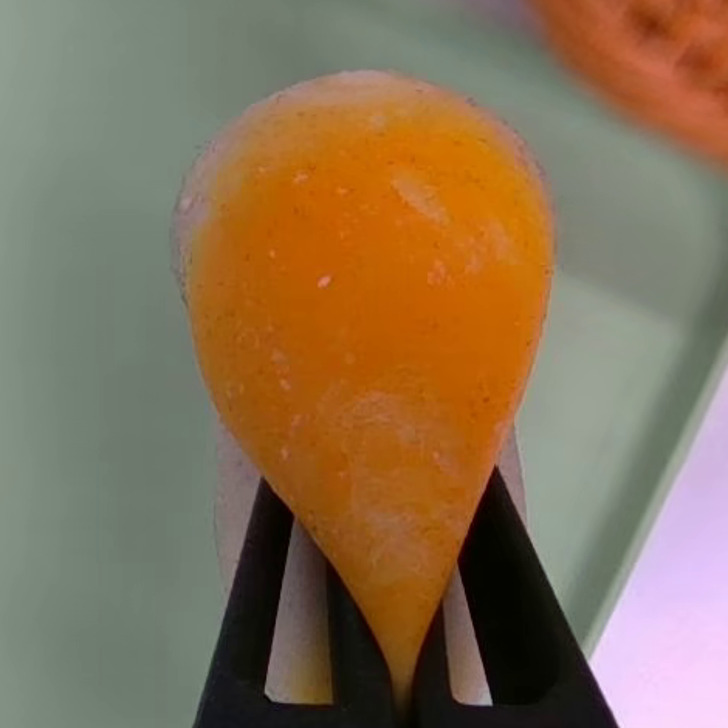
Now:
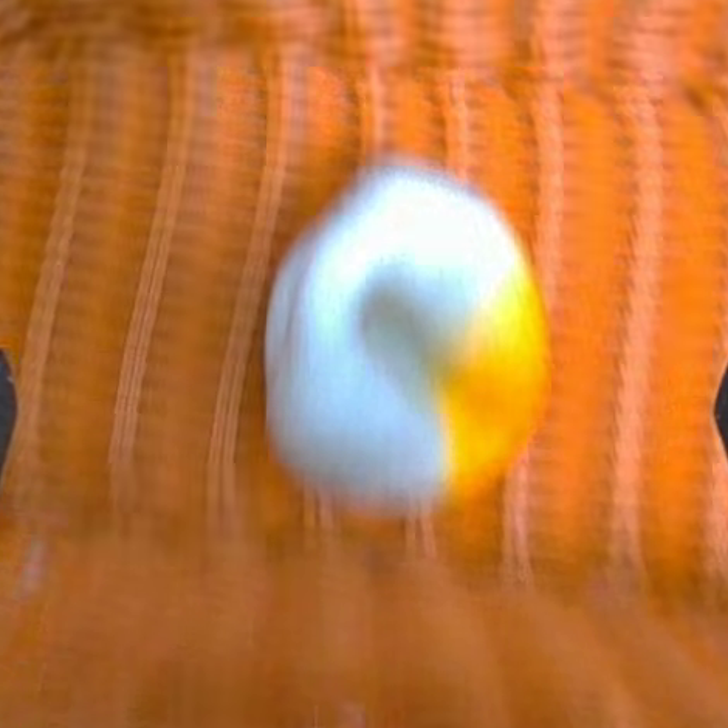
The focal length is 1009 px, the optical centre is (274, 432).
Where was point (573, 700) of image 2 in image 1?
out of view
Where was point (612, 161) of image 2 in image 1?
out of view
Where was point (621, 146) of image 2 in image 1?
out of view
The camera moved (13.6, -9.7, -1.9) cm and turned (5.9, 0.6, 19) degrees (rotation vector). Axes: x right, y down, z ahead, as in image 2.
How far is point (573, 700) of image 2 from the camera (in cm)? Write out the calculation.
Match in image 1: out of view, so can't triangulate
Depth by eye ≈ 19.6 cm
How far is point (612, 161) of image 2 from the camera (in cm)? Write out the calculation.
Match in image 1: out of view, so can't triangulate
Depth by eye ≈ 25.9 cm
